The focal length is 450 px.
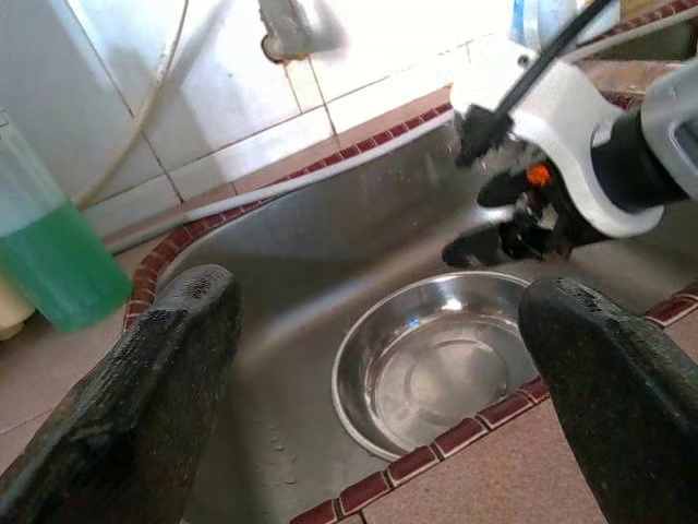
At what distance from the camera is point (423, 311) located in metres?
0.376

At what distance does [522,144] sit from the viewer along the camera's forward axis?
0.211m

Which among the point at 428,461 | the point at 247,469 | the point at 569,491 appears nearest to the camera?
the point at 569,491

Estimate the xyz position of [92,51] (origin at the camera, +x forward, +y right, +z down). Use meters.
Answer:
(0.406, -0.242, -0.200)

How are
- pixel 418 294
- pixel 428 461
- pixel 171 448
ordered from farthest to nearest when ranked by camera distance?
pixel 418 294, pixel 428 461, pixel 171 448

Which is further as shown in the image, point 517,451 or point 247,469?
point 247,469

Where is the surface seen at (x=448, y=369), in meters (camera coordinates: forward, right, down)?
(0.333, 0.075, 0.080)

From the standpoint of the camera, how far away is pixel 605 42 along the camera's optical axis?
0.459 metres

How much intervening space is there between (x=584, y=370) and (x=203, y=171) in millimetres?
472

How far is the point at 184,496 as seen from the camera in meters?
0.071

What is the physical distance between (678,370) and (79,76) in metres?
0.501

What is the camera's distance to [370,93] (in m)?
0.520

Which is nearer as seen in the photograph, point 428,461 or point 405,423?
point 428,461

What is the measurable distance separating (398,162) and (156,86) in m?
0.254

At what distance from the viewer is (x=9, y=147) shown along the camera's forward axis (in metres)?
0.269

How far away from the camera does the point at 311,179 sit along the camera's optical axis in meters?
0.438

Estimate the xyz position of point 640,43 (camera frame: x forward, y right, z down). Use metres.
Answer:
(0.489, 0.330, -0.251)

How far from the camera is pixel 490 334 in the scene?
341 mm

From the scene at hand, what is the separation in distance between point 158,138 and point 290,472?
35.2 centimetres

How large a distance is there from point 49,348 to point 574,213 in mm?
349

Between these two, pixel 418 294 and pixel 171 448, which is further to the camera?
pixel 418 294

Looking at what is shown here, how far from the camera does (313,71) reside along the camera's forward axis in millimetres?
487
